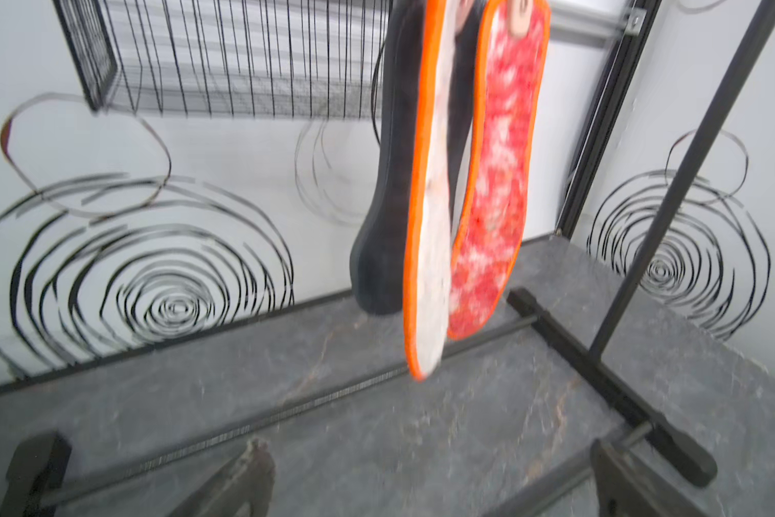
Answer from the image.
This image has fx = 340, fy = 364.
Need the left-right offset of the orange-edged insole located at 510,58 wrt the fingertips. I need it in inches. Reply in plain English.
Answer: From here, 1.8 inches right.
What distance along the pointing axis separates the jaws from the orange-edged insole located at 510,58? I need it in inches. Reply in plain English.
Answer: Roughly 6.3 inches ahead of the tips.
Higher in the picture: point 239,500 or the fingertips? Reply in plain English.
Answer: The fingertips are higher in the picture.
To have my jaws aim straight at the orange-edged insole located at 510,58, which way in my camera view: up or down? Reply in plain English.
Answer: Up, as the camera sees it.
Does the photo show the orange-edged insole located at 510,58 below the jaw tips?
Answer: No.
